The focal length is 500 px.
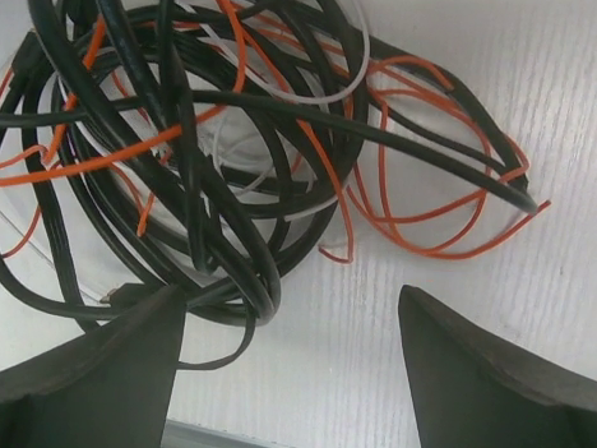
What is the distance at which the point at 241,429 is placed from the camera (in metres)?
0.245

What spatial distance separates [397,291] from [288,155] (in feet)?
0.236

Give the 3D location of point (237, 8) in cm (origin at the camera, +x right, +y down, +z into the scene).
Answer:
(-2.3, -8.2, 19.2)

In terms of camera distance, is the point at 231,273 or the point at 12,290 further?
the point at 12,290

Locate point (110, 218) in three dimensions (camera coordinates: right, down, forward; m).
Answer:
(-0.085, -0.002, 0.225)

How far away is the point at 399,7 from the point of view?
184 mm

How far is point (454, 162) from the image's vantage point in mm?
185

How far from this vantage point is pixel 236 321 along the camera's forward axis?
0.212 metres

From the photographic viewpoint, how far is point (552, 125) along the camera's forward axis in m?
0.179

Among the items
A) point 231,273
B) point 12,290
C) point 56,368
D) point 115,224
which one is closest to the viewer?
point 56,368

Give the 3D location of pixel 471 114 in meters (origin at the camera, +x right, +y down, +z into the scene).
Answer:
(0.062, -0.039, 0.181)

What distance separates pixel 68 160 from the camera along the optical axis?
0.701 ft

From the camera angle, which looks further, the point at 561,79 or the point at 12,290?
the point at 12,290

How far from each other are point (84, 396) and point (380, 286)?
146 mm

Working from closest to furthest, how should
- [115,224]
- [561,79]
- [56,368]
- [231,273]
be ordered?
1. [56,368]
2. [231,273]
3. [561,79]
4. [115,224]

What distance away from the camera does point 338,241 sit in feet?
0.685

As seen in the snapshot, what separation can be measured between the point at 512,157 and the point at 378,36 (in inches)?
2.61

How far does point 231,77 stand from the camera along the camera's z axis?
0.613ft

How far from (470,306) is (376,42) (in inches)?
4.29

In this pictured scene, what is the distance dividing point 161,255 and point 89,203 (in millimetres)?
39

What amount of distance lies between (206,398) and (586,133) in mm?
203

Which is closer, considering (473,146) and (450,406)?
(450,406)

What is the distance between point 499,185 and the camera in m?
0.181
